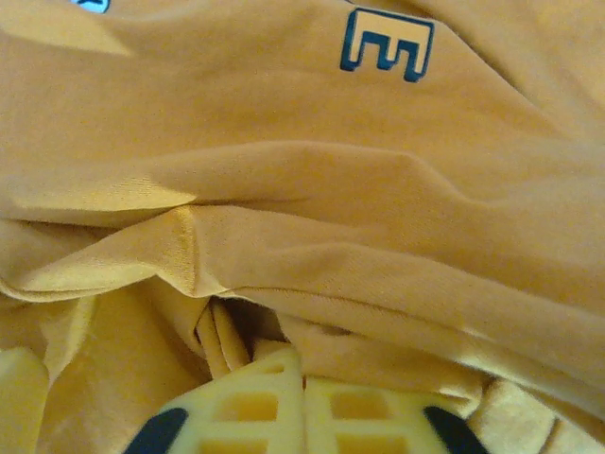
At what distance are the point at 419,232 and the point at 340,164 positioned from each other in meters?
0.03

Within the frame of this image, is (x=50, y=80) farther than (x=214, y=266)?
Yes

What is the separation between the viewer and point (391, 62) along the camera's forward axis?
0.11m

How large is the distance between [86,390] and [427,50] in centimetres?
14.9

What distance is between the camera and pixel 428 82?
11.1 centimetres

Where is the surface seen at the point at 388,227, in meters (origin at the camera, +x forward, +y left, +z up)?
(0.092, -0.023, 0.000)

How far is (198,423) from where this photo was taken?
0.06 meters

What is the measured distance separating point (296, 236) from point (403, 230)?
0.03 metres

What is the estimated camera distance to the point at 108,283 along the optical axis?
0.332 ft

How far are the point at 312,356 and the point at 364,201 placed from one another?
0.133ft

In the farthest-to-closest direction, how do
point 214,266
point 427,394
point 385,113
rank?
point 385,113 > point 214,266 > point 427,394

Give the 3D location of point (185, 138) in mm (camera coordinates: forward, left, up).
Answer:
(116, 35, 28)

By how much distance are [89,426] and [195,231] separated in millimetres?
77

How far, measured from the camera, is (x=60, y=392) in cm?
11.6

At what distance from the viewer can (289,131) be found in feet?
0.37

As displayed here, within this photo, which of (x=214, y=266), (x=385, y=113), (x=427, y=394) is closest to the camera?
(x=427, y=394)

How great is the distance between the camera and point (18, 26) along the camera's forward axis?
0.407 feet

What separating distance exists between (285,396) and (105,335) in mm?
79

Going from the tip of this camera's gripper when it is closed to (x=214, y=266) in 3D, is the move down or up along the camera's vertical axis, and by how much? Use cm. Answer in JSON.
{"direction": "up", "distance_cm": 2.6}

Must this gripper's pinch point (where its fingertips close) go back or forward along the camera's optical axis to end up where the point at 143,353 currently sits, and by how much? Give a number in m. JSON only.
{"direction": "forward", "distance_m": 0.026}

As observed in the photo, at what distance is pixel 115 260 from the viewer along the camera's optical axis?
0.10m

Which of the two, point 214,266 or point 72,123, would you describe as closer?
point 214,266

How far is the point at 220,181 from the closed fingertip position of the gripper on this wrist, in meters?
0.05

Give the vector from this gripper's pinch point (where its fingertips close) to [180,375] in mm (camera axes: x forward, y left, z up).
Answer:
(25, 39, -12)

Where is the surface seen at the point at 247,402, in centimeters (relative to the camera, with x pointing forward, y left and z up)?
(7.1, 1.0, -3.4)

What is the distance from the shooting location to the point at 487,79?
0.11 m

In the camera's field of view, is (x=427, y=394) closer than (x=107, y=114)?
Yes
